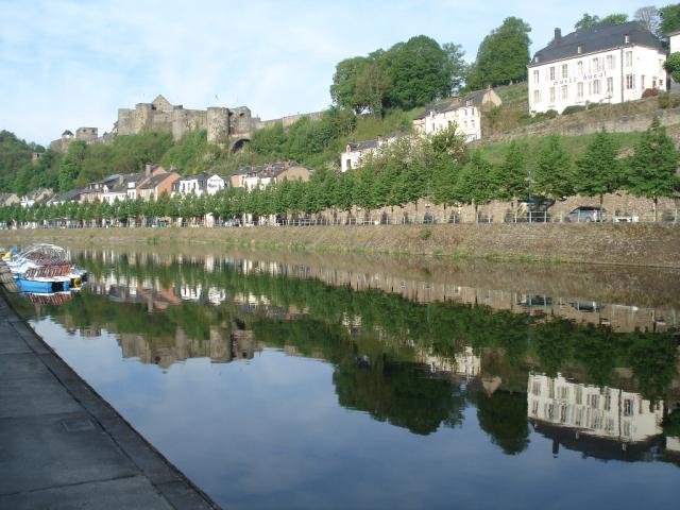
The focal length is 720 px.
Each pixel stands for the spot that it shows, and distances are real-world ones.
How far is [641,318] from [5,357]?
22907 millimetres

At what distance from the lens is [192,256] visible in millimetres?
76312

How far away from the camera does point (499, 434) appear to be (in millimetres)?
15203

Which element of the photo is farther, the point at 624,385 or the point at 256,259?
the point at 256,259

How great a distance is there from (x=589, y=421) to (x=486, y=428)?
2354 mm

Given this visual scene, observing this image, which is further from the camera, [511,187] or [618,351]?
[511,187]

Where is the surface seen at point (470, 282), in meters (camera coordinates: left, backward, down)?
(-7.71, -42.53, 1.61)

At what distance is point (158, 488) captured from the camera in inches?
415

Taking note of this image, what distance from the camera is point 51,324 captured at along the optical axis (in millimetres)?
30906

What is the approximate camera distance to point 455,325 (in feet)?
91.8

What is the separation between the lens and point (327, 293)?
38969 mm

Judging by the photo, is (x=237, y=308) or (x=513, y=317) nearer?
(x=513, y=317)

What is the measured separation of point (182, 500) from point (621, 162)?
1990 inches

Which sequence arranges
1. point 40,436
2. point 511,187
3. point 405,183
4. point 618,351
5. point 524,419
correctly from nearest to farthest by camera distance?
1. point 40,436
2. point 524,419
3. point 618,351
4. point 511,187
5. point 405,183

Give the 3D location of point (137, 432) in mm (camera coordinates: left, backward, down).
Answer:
(3771, -13375, 3316)

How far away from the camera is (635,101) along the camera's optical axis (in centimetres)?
7025

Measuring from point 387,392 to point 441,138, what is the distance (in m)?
64.1

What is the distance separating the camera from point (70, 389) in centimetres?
1653

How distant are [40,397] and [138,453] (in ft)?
15.8

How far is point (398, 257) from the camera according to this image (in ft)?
206

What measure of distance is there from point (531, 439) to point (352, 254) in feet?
181

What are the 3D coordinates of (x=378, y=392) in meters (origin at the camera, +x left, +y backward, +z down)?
(-1.00, -18.56, 3.56)

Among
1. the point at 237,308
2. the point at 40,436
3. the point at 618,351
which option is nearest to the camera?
the point at 40,436
